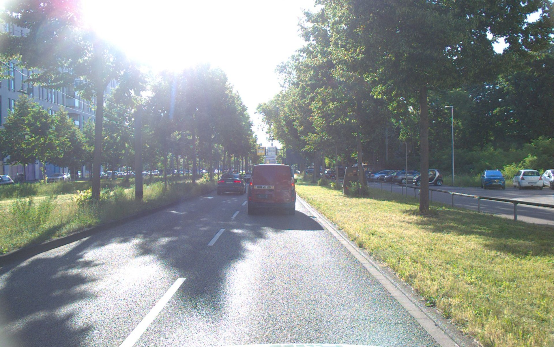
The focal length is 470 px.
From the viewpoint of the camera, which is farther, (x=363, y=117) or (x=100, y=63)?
(x=363, y=117)

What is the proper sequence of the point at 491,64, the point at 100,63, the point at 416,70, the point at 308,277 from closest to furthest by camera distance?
the point at 308,277 < the point at 416,70 < the point at 491,64 < the point at 100,63

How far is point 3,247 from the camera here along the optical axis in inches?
321

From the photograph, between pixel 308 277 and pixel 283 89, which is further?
pixel 283 89

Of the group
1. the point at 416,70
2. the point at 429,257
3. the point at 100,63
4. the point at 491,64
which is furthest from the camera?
the point at 100,63

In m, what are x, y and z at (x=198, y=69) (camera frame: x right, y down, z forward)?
(-5.82, -6.75, 32.65)

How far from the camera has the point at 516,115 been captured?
78436 millimetres

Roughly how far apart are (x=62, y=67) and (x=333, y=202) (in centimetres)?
1282

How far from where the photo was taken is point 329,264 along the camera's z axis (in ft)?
25.8

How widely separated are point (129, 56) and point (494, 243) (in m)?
12.0

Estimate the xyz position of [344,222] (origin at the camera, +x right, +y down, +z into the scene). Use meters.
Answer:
(1.82, 1.45, 13.62)

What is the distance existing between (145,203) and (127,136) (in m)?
36.4

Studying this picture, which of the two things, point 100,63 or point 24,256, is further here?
point 100,63

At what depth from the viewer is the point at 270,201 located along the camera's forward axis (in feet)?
51.9

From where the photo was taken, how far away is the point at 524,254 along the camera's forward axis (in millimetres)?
8439

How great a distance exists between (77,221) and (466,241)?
29.2 feet

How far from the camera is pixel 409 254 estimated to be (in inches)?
325

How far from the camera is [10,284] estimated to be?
639 centimetres

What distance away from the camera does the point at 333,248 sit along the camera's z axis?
9662 mm

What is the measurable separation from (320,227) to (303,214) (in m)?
4.04

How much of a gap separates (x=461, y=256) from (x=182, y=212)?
11811 mm

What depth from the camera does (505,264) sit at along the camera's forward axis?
7.52 m

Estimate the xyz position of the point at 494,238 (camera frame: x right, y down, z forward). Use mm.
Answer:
(4646, 1409, 10179)
